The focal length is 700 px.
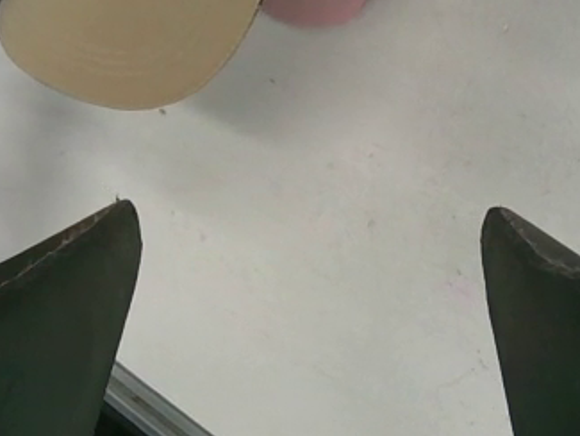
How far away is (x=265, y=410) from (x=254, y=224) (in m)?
0.135

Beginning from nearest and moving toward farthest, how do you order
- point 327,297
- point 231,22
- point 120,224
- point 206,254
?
point 120,224 < point 231,22 < point 327,297 < point 206,254

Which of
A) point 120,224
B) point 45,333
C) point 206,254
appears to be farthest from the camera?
point 206,254

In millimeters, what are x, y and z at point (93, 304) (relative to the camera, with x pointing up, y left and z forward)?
(-15, 34, 127)

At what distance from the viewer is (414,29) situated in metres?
0.439

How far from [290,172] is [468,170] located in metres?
0.132

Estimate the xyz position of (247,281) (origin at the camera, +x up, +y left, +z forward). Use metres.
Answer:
(-0.045, 0.031, 0.526)

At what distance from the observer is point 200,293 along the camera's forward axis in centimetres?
55.2

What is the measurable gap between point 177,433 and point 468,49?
370 mm

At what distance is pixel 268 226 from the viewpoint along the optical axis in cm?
51.2

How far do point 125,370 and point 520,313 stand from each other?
0.519m

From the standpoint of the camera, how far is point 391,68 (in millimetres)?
450

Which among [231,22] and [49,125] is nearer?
[231,22]

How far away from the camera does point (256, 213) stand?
20.38 inches

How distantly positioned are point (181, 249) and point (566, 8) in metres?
0.333

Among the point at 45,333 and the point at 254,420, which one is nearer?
the point at 45,333

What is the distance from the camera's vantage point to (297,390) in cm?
50.9

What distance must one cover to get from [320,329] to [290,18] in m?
0.218

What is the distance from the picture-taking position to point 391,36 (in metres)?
0.448

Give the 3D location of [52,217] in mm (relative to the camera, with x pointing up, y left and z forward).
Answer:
(2, 209, 637)

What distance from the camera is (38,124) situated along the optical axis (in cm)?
64.5

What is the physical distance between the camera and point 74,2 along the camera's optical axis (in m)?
0.335

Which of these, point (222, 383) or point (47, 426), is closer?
point (47, 426)
